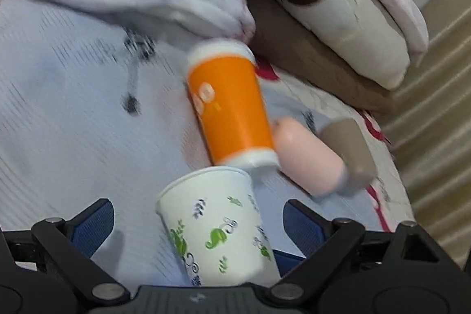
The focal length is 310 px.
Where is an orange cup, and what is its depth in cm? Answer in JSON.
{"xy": [222, 81], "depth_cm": 29.6}
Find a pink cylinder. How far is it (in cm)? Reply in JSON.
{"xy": [309, 161], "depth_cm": 34.2}
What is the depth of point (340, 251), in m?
0.07
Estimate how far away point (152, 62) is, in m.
0.34
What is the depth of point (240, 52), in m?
0.31
